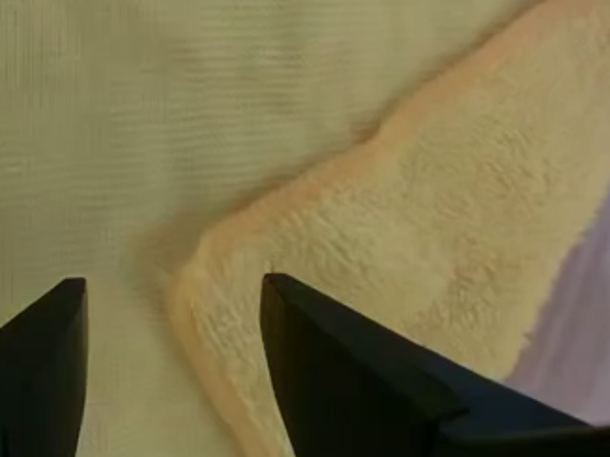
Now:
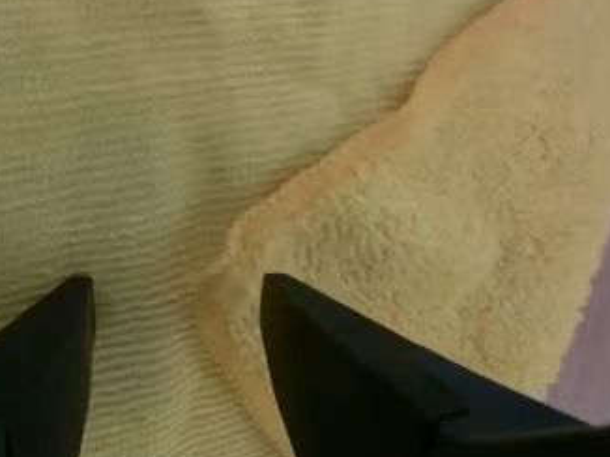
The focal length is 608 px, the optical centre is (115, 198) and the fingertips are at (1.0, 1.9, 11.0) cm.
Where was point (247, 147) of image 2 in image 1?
[222, 168]
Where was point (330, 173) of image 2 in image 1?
[296, 195]
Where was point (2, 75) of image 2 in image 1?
[14, 96]
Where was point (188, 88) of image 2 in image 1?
[173, 115]
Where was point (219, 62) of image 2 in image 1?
[203, 94]
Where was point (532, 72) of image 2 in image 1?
[495, 119]
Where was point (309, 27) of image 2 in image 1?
[287, 68]
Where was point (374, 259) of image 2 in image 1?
[331, 275]
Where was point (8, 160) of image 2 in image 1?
[14, 166]
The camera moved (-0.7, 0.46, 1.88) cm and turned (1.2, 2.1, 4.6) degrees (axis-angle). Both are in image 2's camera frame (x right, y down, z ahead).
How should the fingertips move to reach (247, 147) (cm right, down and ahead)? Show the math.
Same point in image 1: (222, 168)
Lens distortion: small
With the camera's turn undone = (222, 168) rotated by (-1.2, -2.1, -4.6) degrees = (197, 173)
Parallax in x = 197 - 247 = -50 px
Pixels from centre = 197 - 115 = 82 px
Depth = (focal length · move right - pixels from centre · move ahead) / parallax = (608 · (-0.7) - 82 · 1.88) / (-50) = (-425.6 - 154.16) / (-50) = -579.76 / (-50) = 11.6 cm
Right of the camera = (x - centre x) · depth / focal length = (247 - 115) · 11.6 / 608 = 2.5 cm
Down from the camera = (y - centre y) · depth / focal length = (147 - 198) · 11.6 / 608 = -1.0 cm
From the fingertips = (right, down, depth) - fingertips = (2.5, -1.0, 11.6) - (1.0, 1.9, 11.0) = (1.5, -2.9, 0.6) cm
Between the fingers? no
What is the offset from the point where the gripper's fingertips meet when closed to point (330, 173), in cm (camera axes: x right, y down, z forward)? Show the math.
Same point in image 1: (296, 195)
Lens distortion: small
With the camera's turn undone = (296, 195) rotated by (-1.2, -2.1, -4.6) degrees = (272, 194)
Parallax in x = 272 - 330 = -58 px
Pixels from centre = 272 - 115 = 157 px
Depth = (focal length · move right - pixels from centre · move ahead) / parallax = (608 · (-0.7) - 157 · 1.88) / (-58) = (-425.6 - 295.16) / (-58) = -720.76 / (-58) = 12.4 cm
Right of the camera = (x - centre x) · depth / focal length = (330 - 115) · 12.4 / 608 = 4.4 cm
Down from the camera = (y - centre y) · depth / focal length = (173 - 198) · 12.4 / 608 = -0.5 cm
From the fingertips = (right, down, depth) - fingertips = (4.4, -0.5, 12.4) - (1.0, 1.9, 11.0) = (3.4, -2.4, 1.4) cm
Between the fingers? no
